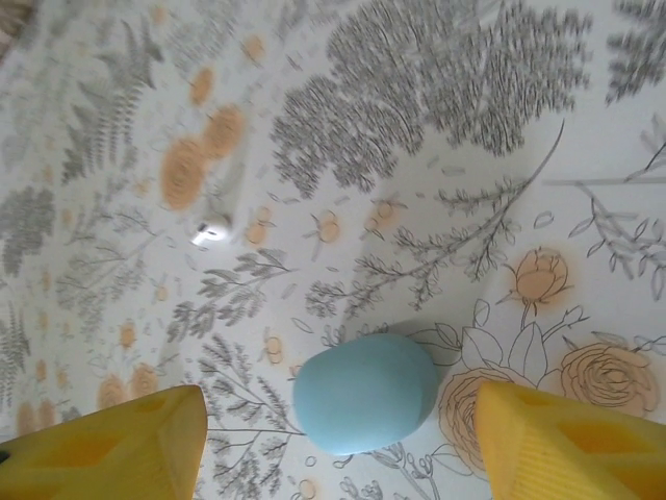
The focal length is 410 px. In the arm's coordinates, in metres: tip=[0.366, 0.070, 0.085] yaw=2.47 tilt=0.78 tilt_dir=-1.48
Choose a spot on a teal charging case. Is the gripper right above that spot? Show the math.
Teal charging case: at (364, 392)
Where the gripper would land: (453, 355)
Error right in the picture ≈ -0.025 m
Error up in the picture ≈ -0.011 m
Picture right, in the arm's axes = (cos(yaw), sin(yaw)) = (cos(2.47), sin(2.47)) = (-0.783, 0.622)
Picture up, in the arm's axes = (-sin(yaw), cos(yaw)) = (-0.622, -0.783)
Move = error right × picture right + error up × picture up = -0.025 × (-0.783, 0.622) + (-0.011) × (-0.622, -0.783) = (0.026, -0.007) m
Target = tip + move = (0.366, 0.070) + (0.026, -0.007) = (0.392, 0.063) m
Distance to move = √(0.026² + (-0.007)²) = 0.027 m
Lined up (within 0.02 m)? 0.027 ≥ 0.02, so no
